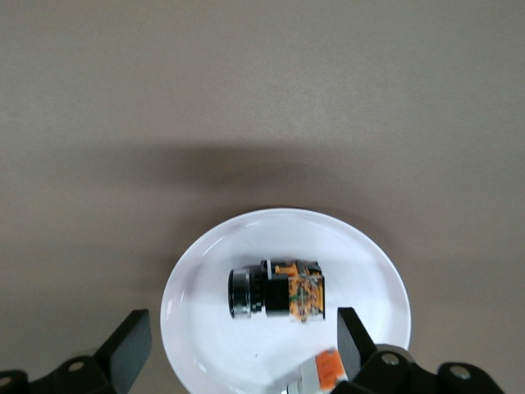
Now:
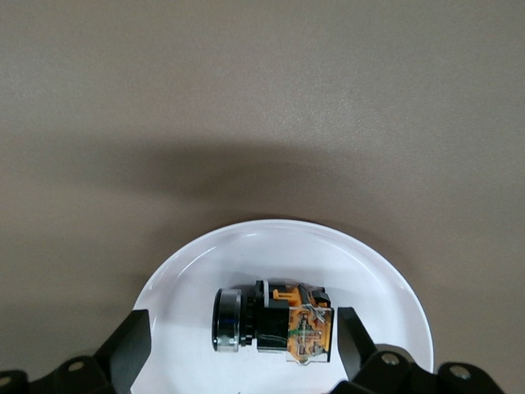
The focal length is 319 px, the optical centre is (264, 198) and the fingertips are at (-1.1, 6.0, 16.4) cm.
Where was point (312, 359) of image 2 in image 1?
[310, 318]
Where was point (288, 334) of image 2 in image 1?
[289, 299]
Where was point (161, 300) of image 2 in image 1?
[185, 283]
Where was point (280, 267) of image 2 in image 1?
[280, 247]
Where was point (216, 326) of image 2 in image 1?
[232, 299]
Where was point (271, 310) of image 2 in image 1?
[274, 282]
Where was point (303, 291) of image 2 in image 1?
[299, 265]
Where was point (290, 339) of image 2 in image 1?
[292, 303]
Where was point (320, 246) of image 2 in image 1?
[311, 228]
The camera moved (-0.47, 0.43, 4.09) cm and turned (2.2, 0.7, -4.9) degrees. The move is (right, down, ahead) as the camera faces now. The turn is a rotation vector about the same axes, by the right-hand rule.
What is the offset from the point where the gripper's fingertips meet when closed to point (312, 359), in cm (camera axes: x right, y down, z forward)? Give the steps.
In image 1: (310, 318)
Lens distortion: small
With the camera's turn undone = (310, 318) rotated by (-2.2, -0.7, 4.9) degrees = (296, 335)
Shift in y = 335 - 359 = -24 px
Pixels from centre = 335 - 198 = 137 px
Depth = (focal length × move down - pixels from centre × move ahead) / shift = (319 × 0.43 - 137 × 4.09) / (-24) = (137.17 - 560.33) / (-24) = -423.16 / (-24) = 17.6 cm
Right of the camera = (x - centre x) × depth / focal length = (312 - 264) × 17.6 / 319 = 2.6 cm
Down from the camera = (y - centre y) × depth / focal length = (359 - 198) × 17.6 / 319 = 8.9 cm
Offset = (right, down, depth) - fingertips = (2.6, 8.9, 17.6) - (-1.1, 6.0, 16.4) = (3.7, 2.9, 1.2) cm
Would closing now pinch that exact spot? no
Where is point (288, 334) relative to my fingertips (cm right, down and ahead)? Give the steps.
In image 1: (289, 299)
Lens distortion: small
With the camera's turn undone = (289, 299) rotated by (-2.2, -0.7, 4.9) degrees = (276, 314)
Shift in y = 314 - 334 = -20 px
Pixels from centre = 314 - 198 = 116 px
Depth = (focal length × move down - pixels from centre × move ahead) / shift = (319 × 0.43 - 116 × 4.09) / (-20) = (137.17 - 474.44) / (-20) = -337.27 / (-20) = 16.9 cm
Right of the camera = (x - centre x) × depth / focal length = (288 - 264) × 16.9 / 319 = 1.3 cm
Down from the camera = (y - centre y) × depth / focal length = (334 - 198) × 16.9 / 319 = 7.2 cm
Offset = (right, down, depth) - fingertips = (1.3, 7.2, 16.9) - (-1.1, 6.0, 16.4) = (2.4, 1.2, 0.5) cm
Would closing now pinch that exact spot? maybe
